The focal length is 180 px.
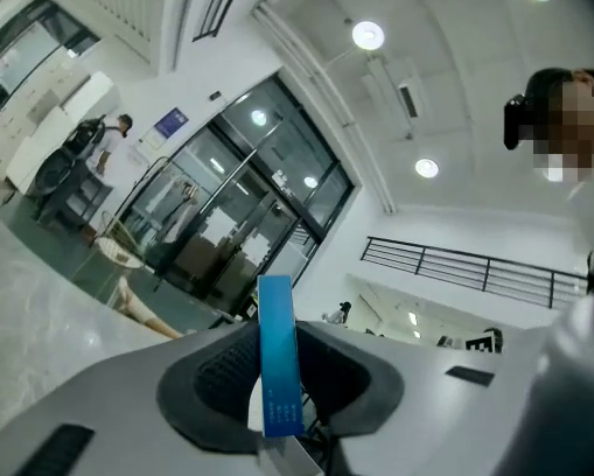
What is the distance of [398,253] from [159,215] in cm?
513.2

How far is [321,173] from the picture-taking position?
13.845 feet

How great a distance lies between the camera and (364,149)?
3.938 m

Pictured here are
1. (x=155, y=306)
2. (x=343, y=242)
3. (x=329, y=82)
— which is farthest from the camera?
(x=343, y=242)

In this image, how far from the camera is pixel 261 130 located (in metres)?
3.078

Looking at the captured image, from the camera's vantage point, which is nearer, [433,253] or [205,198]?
[205,198]

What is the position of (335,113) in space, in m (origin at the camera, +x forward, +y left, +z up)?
(3.524, -0.936, 2.826)

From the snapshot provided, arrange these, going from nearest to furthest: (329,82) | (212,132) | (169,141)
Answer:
(169,141)
(212,132)
(329,82)

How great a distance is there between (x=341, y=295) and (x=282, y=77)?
5.528 meters

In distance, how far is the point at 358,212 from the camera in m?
4.701

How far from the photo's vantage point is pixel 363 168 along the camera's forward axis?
4475mm

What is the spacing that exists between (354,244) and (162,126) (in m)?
4.816

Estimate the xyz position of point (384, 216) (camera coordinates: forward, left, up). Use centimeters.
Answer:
(532.6, -276.8, 67.2)

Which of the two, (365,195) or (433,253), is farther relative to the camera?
(365,195)

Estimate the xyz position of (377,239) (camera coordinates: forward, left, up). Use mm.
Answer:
(4817, -2274, -51)

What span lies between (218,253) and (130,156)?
2048mm

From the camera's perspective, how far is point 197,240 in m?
2.630

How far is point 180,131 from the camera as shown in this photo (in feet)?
6.393

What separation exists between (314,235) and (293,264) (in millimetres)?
880

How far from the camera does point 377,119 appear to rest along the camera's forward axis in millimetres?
3800

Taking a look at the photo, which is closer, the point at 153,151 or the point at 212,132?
the point at 153,151

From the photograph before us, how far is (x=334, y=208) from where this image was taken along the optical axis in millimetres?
4676

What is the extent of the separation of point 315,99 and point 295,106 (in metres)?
0.473
